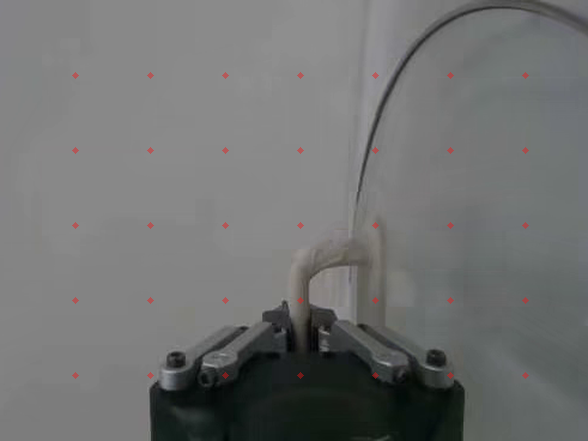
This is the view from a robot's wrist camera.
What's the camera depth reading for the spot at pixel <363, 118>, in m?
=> 0.515 metres.
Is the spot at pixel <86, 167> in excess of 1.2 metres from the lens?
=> No.
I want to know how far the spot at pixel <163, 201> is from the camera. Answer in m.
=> 0.500 metres.
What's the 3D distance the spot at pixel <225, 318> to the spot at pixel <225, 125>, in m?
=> 0.258 metres.
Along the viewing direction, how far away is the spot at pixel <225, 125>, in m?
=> 0.497 metres.
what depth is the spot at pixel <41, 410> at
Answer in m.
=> 0.510 metres.
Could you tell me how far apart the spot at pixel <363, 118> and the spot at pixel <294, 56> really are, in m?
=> 0.117 metres.
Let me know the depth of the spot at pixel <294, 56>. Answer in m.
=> 0.494 metres.
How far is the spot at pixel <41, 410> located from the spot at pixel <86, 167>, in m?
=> 0.335 metres.
